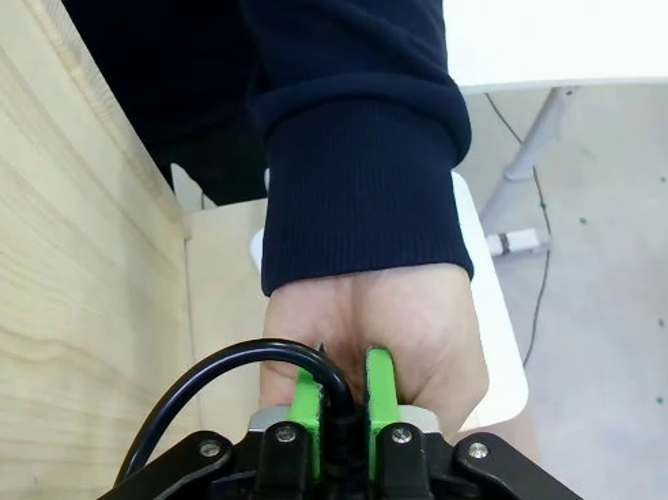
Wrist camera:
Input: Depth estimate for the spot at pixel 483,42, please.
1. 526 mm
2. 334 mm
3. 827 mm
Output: 1. 526 mm
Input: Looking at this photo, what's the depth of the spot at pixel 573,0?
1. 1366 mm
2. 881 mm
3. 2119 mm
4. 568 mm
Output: 4. 568 mm
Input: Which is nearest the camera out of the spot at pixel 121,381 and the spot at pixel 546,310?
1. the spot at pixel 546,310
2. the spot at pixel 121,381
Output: 2. the spot at pixel 121,381
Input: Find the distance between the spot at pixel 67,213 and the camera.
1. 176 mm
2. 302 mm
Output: 1. 176 mm
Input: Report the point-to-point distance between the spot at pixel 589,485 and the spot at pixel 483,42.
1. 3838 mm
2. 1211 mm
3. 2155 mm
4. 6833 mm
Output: 2. 1211 mm
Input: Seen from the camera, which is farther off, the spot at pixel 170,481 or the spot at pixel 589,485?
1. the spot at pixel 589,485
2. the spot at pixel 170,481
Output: 1. the spot at pixel 589,485
